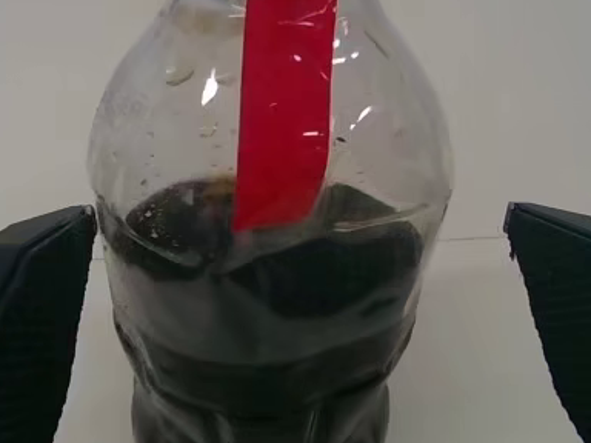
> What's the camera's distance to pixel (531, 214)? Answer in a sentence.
Seen from the camera, pixel (531, 214) lies at a depth of 10 centimeters.
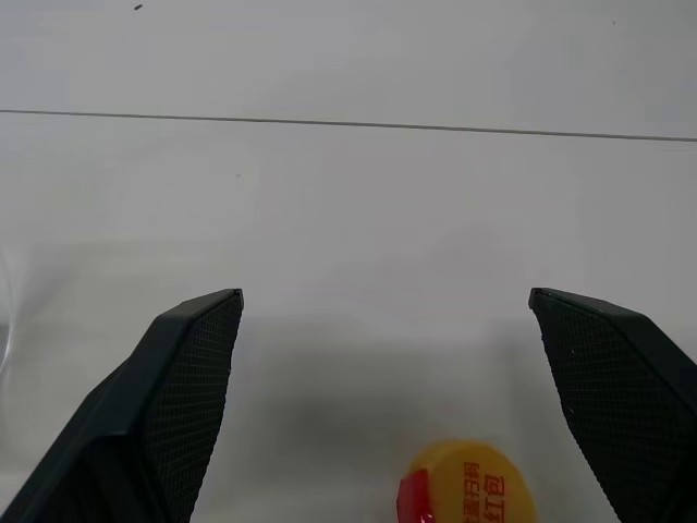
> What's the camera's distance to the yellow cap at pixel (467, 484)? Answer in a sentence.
Seen from the camera, the yellow cap at pixel (467, 484) lies at a depth of 10 centimeters.
